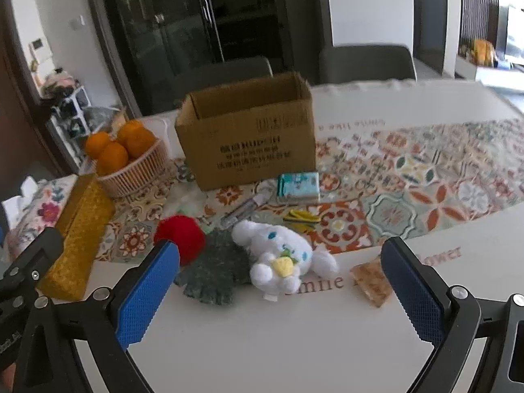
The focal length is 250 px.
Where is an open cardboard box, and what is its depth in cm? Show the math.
Pixel: (249, 130)
Edges: (181, 145), (313, 118)
Span in the image = sqrt((313 - 181)**2 + (145 - 118)**2) = 135 px
Actual span ~ 22.4 cm
Distance from the camera = focal length * actual span / span in the image = 250 * 22.4 / 135 = 41.5 cm
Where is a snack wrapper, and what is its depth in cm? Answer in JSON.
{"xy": [371, 283], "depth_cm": 27.9}
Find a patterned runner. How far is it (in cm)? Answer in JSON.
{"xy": [418, 181], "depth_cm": 41.6}
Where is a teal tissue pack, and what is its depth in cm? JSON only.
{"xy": [299, 185], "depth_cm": 41.6}
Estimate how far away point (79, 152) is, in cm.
159.5
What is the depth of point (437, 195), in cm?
38.3
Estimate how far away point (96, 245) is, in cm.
38.4
